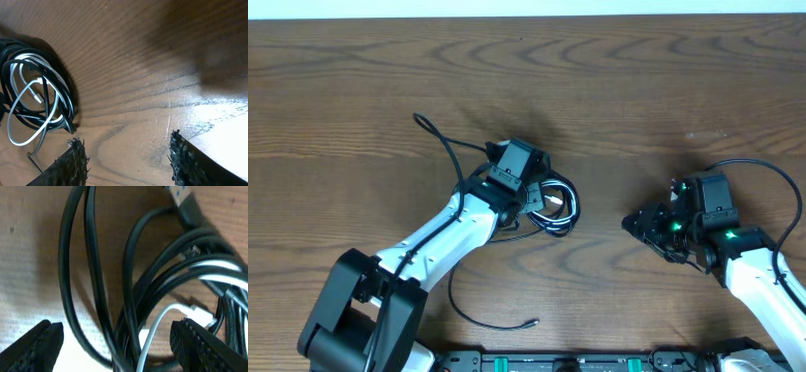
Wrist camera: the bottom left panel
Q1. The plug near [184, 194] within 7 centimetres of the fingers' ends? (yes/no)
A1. no

